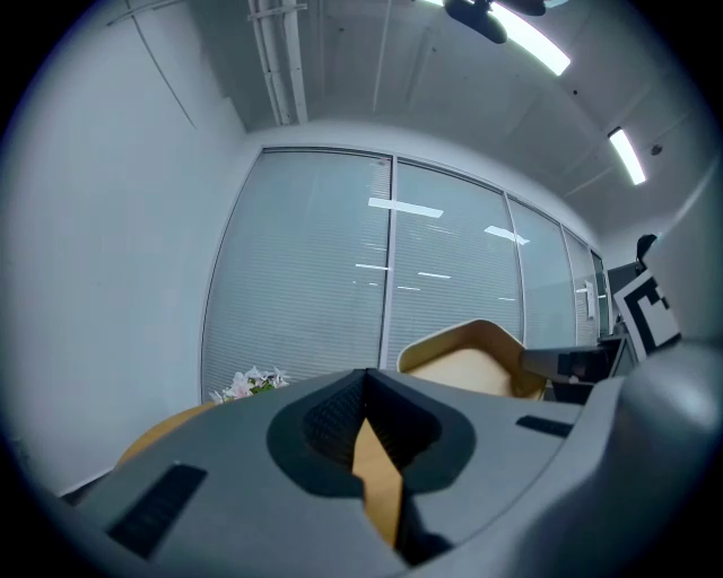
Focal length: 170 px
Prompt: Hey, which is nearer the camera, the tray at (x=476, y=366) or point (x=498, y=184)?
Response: the tray at (x=476, y=366)

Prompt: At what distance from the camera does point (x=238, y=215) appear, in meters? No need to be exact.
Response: 0.89 m

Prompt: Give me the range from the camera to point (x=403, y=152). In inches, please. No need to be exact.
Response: 43 in

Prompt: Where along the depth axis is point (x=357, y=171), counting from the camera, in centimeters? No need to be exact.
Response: 103 cm

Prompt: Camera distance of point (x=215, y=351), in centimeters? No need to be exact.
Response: 75 cm

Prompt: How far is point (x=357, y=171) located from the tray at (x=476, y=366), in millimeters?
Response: 1258 mm

